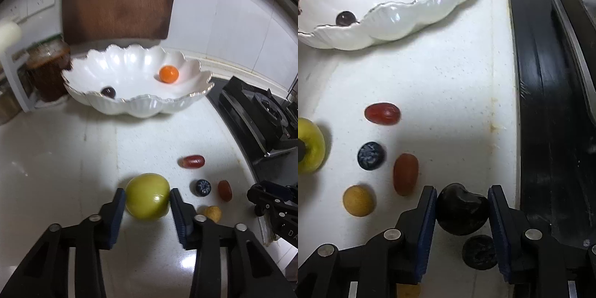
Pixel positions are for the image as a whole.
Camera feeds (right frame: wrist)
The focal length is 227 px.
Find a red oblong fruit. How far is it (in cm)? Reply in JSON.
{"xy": [382, 113], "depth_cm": 17.2}
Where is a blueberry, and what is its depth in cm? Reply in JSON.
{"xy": [371, 156], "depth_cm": 15.6}
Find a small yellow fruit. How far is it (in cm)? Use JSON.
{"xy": [359, 200], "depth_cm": 13.5}
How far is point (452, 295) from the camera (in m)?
0.11
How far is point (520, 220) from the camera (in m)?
0.09
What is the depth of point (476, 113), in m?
0.17
